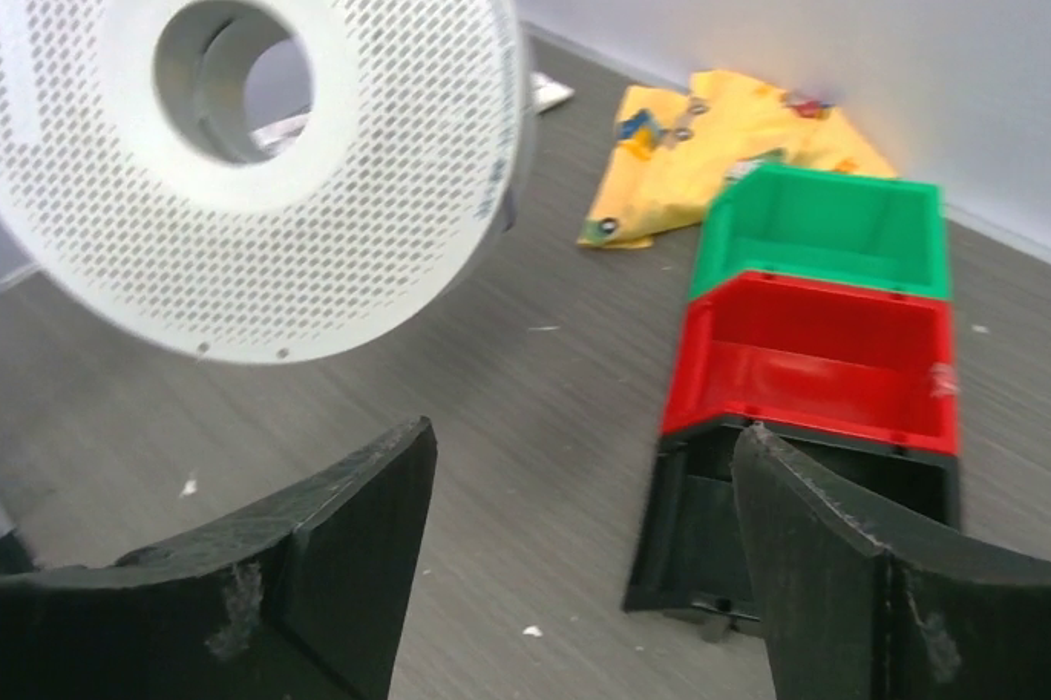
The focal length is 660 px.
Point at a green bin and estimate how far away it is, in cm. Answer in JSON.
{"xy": [820, 225], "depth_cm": 57.0}
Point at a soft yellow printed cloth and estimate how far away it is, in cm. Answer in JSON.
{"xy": [694, 137], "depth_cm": 67.4}
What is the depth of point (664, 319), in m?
0.557
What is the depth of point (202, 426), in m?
0.516
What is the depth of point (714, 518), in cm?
45.3
